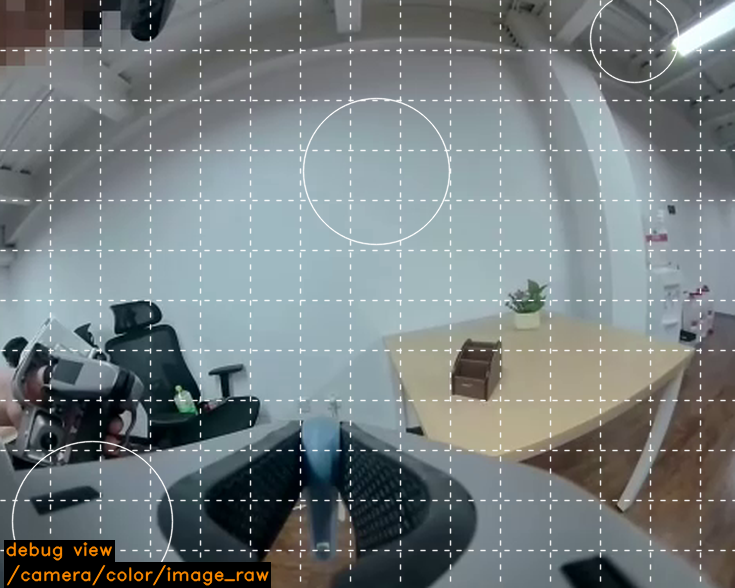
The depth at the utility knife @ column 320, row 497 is 0.3 feet.
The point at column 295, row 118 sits 3.9 feet from the camera.
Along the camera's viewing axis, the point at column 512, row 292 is 4.6 feet out.
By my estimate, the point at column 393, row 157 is 4.2 feet from the camera.
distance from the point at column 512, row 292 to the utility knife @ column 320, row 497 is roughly 5.3 feet
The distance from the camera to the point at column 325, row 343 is 4.4 feet.
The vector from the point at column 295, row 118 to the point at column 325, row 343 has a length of 4.5 feet.
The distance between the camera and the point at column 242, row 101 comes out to 3.8 feet.
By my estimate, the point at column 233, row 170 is 3.9 feet from the camera.
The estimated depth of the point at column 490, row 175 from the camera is 4.3 feet.
